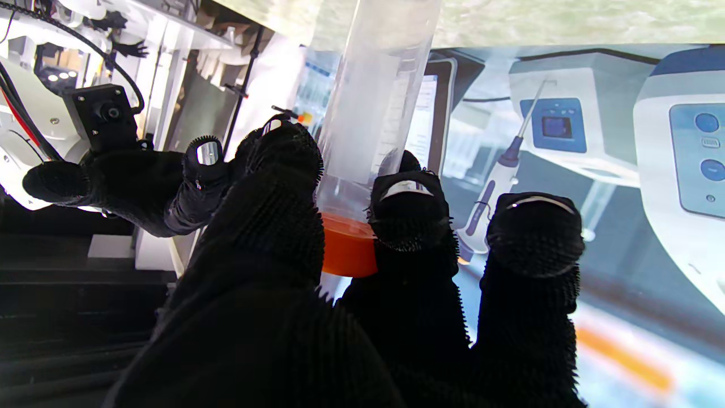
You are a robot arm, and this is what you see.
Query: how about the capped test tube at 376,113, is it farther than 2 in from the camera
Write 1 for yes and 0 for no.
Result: 1
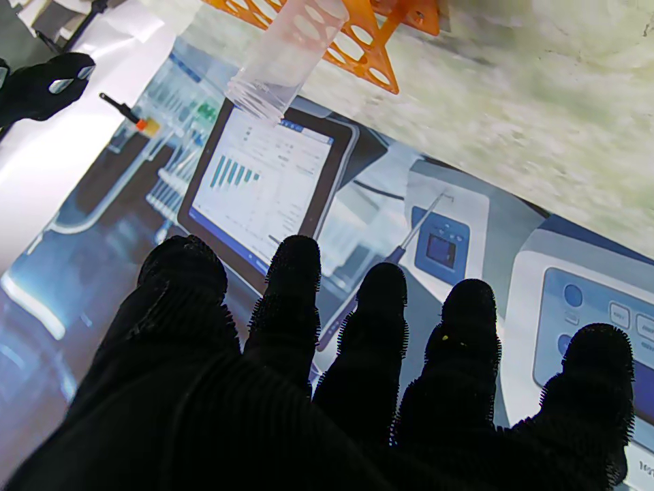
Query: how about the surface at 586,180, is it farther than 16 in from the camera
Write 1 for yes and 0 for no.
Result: 0
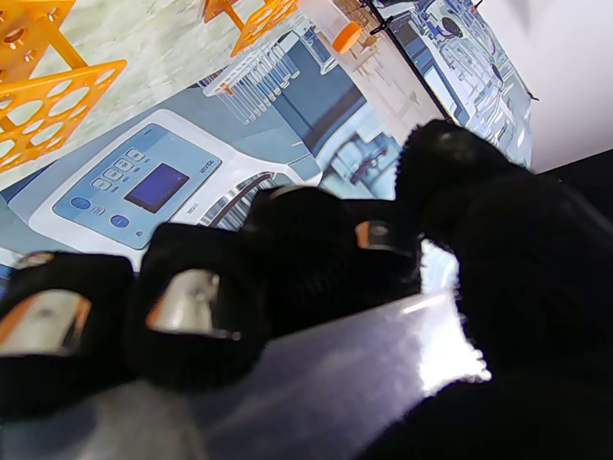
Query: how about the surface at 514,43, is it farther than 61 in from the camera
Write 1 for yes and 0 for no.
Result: 1
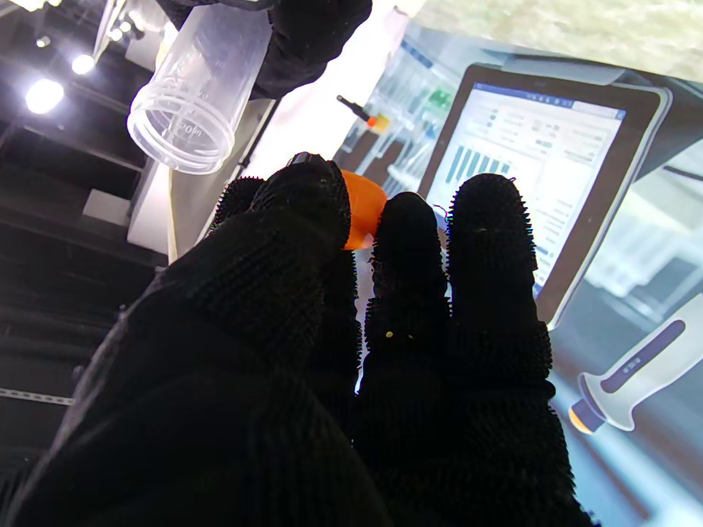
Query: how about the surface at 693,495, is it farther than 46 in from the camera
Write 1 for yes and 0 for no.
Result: 0
